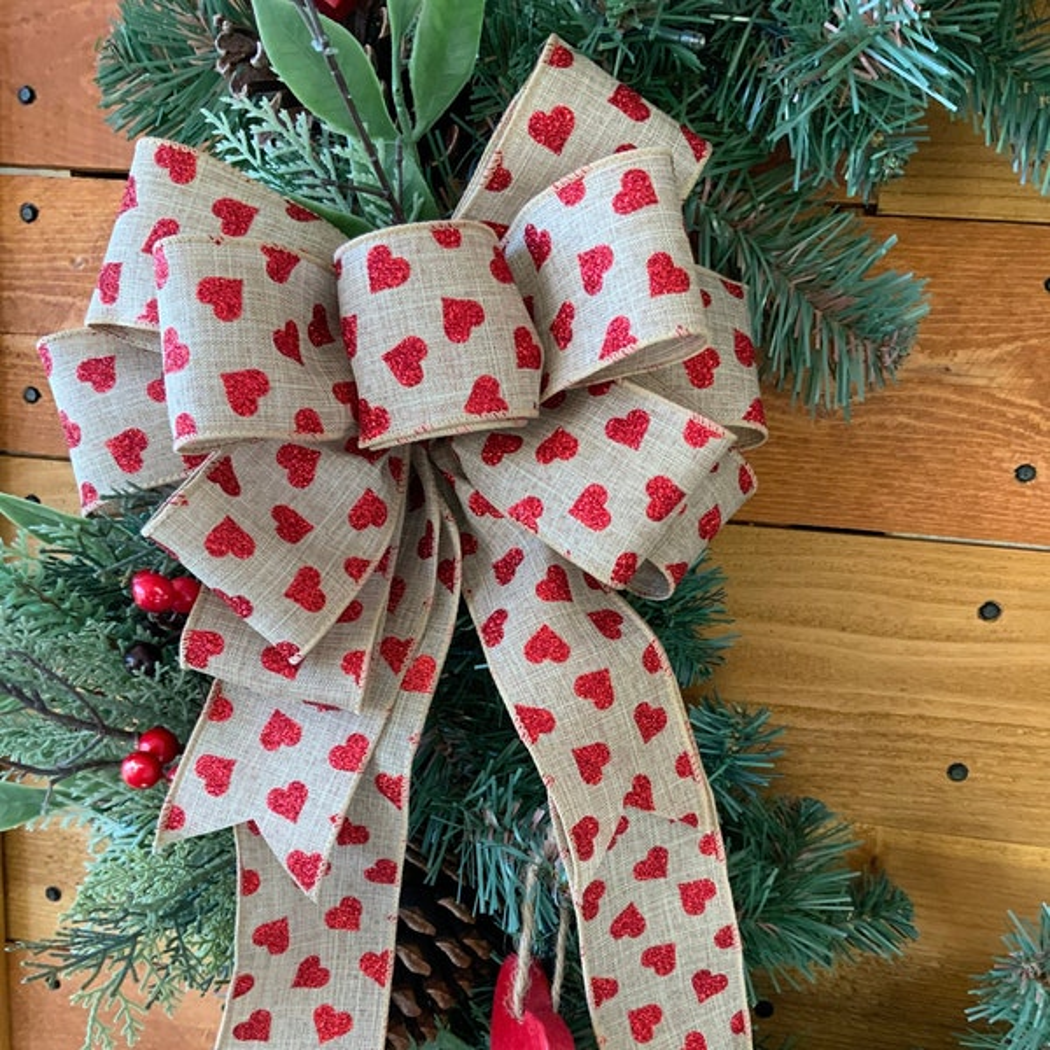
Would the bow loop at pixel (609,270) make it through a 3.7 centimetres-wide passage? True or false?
False

